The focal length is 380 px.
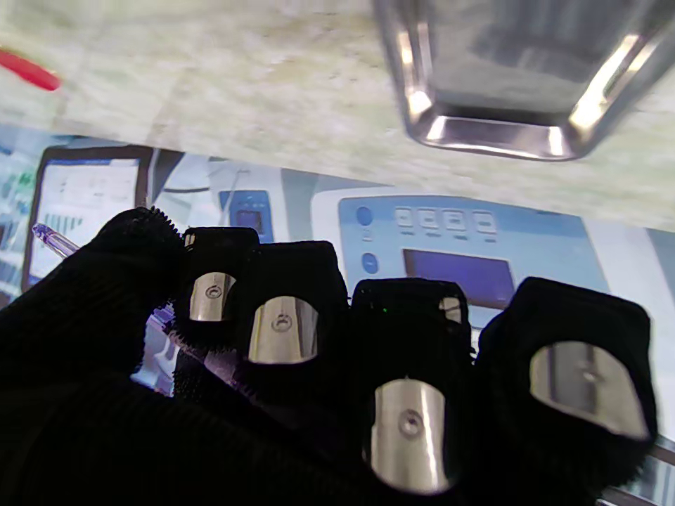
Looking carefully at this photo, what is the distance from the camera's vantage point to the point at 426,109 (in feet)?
0.903

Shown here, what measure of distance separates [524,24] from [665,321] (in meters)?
0.443

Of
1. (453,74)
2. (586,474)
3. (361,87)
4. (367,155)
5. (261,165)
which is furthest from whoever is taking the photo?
(261,165)

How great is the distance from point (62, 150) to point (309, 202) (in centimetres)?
69.4

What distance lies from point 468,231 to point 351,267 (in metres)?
0.171

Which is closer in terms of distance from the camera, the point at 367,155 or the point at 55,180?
the point at 367,155

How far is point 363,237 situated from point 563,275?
0.262m

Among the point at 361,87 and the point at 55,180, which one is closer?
the point at 361,87

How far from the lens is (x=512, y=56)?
0.679ft

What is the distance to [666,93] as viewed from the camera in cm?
20.5

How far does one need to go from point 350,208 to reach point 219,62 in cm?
33.6

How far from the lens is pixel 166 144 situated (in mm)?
630

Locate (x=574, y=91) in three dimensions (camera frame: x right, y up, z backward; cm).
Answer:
(13.3, 9.1, -22.4)

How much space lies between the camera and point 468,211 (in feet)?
1.807

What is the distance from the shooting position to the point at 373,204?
0.595 m

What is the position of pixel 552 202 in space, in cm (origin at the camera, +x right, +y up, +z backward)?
(24.4, 5.7, -45.7)

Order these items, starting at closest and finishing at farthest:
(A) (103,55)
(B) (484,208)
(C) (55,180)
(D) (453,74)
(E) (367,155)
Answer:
(D) (453,74) < (A) (103,55) < (E) (367,155) < (B) (484,208) < (C) (55,180)

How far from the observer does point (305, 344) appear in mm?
67

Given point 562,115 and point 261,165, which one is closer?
point 562,115

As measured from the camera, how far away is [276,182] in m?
0.661

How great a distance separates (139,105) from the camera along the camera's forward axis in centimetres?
45.2

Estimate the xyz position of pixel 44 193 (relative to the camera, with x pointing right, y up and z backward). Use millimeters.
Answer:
(-711, 144, -879)

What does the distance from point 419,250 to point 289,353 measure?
19.75 inches
